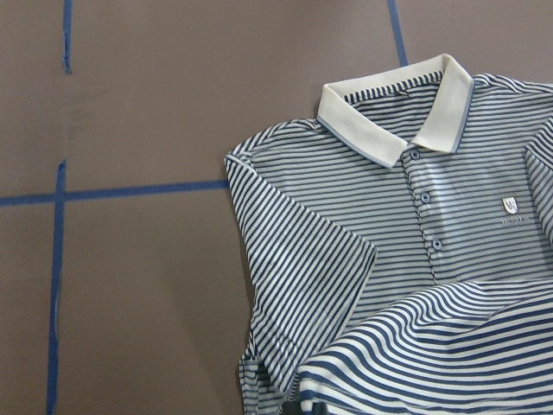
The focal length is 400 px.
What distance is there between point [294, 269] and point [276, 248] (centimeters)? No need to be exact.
Approx. 3 cm

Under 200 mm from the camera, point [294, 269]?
No

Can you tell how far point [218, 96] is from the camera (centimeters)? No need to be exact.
Approx. 46 cm

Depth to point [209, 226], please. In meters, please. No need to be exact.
Approx. 0.43 m

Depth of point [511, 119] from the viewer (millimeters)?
Approx. 464 mm

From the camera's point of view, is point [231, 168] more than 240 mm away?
Yes

